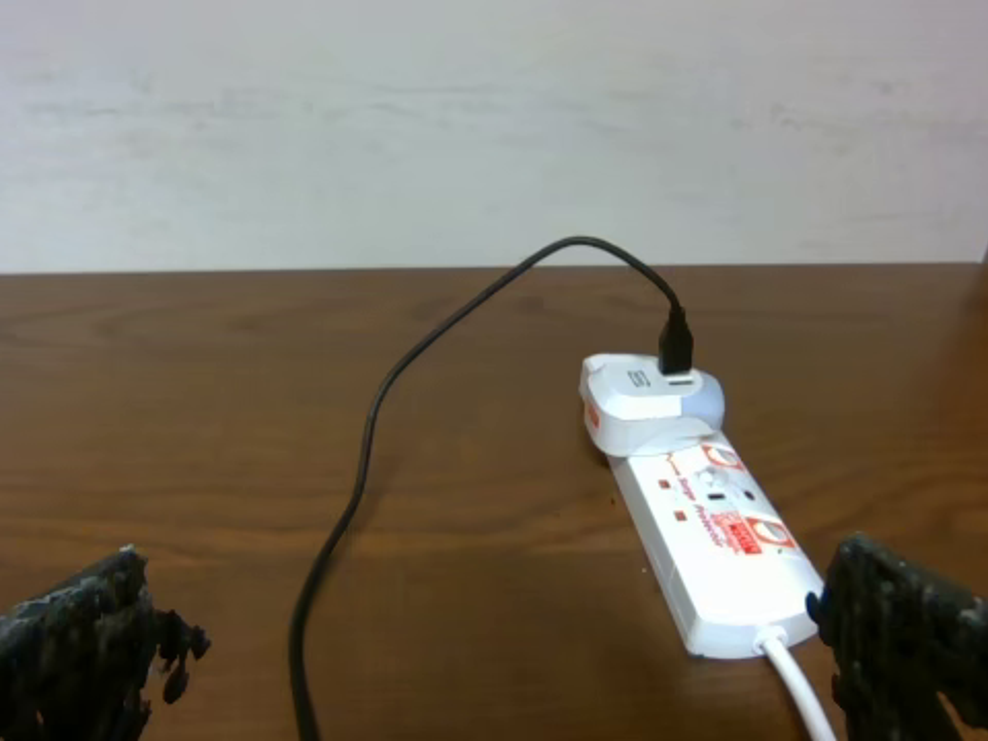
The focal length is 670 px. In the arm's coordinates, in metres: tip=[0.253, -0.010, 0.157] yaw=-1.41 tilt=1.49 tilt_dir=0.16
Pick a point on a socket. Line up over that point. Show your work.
Socket: at (709, 530)
Going straight down, the gripper lands: below the image
Error right in the image ~ 0.109 m
Error up in the image ~ 0.165 m
Image right, in the arm's axes = (cos(yaw), sin(yaw)) = (cos(-1.41), sin(-1.41)) = (0.160, -0.987)
Image up, in the arm's axes = (-sin(yaw), cos(yaw)) = (0.987, 0.160)
Move = error right * image right + error up * image up = 0.109 * (0.160, -0.987) + 0.165 * (0.987, 0.160) = (0.180, -0.081) m
Goal = tip + move = (0.253, -0.010) + (0.180, -0.081) = (0.433, -0.091) m
Length of the move = sqrt(0.180**2 + (-0.081)**2) = 0.197 m
Lined up to begin with (within 0.02 m)? 0.197 >= 0.02, so no
